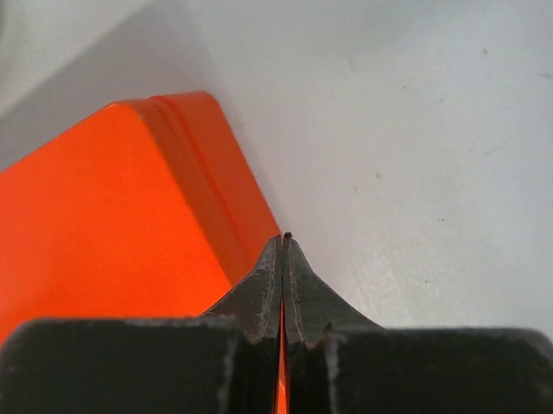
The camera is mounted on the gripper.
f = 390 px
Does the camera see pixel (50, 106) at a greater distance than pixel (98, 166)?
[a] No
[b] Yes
[b]

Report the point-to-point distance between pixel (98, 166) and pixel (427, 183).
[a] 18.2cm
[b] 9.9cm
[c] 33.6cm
[a]

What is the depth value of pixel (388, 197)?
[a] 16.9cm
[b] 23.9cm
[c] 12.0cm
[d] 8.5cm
[b]

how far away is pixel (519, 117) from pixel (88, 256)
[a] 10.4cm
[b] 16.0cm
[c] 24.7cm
[c]

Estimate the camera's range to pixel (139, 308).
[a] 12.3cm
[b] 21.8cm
[b]

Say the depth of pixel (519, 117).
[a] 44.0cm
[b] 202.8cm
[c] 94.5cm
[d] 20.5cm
[d]

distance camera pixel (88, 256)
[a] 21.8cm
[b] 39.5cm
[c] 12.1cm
[a]

